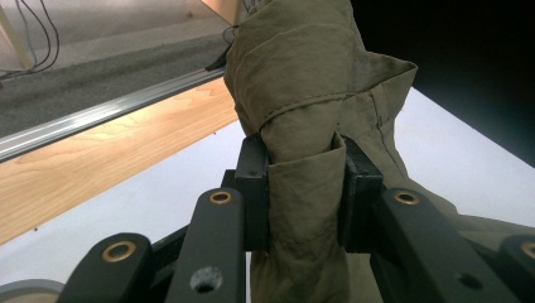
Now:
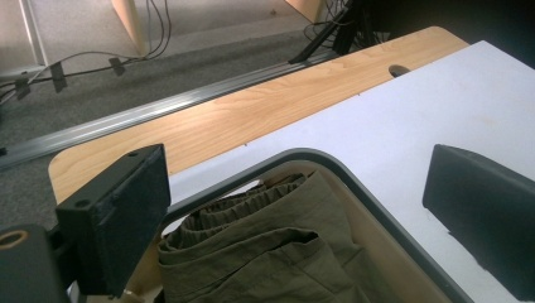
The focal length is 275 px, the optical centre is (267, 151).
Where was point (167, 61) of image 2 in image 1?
[61, 73]
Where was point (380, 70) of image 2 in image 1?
hidden
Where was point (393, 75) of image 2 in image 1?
hidden
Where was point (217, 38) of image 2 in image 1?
[124, 45]
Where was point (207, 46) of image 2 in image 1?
[112, 54]
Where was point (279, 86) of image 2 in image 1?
[120, 128]
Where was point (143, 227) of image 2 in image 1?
on the gripper
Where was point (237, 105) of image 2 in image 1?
[53, 162]
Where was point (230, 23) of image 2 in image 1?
[139, 27]
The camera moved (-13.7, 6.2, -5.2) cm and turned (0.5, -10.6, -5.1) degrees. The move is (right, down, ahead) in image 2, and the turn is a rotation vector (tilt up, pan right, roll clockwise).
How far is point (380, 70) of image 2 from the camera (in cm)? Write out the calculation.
Same point in image 1: hidden, so can't triangulate
Estimated depth ~ 49.9 cm
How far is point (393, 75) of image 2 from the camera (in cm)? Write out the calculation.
Same point in image 1: hidden, so can't triangulate
Estimated depth ~ 49.7 cm
